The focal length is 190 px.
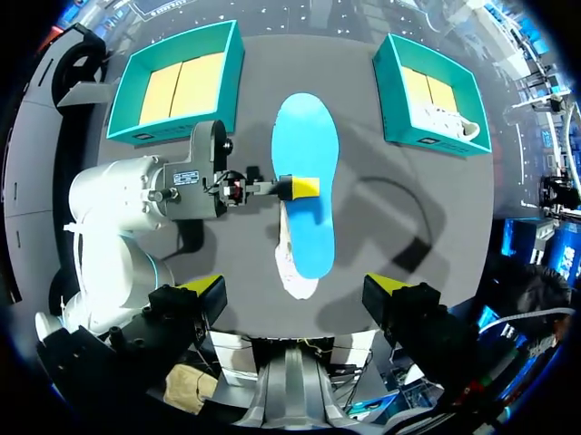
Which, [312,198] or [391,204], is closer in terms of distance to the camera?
[312,198]

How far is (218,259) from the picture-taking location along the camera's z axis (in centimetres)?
48.9

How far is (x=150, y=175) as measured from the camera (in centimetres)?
17.3

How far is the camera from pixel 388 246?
49.7 centimetres

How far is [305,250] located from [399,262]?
0.412 meters

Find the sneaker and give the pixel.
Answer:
(295, 273)

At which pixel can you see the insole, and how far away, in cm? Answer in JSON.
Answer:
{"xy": [306, 173], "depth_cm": 23.1}

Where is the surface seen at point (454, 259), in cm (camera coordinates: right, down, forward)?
(59.0, 18.8, 51.1)

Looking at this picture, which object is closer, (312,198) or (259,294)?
(312,198)

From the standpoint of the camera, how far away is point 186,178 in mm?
178

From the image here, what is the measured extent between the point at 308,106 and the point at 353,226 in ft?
1.124

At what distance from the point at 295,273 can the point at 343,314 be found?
0.254 metres

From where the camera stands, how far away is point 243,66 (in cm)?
44.0

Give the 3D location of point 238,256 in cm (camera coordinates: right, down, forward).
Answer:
(-15.1, 12.8, 48.9)

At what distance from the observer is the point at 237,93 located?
1.454 feet

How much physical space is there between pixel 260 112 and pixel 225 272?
1.454 feet

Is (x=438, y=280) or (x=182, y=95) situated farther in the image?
(x=438, y=280)

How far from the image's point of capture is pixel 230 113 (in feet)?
1.327

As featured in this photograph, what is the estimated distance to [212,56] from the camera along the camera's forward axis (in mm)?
423
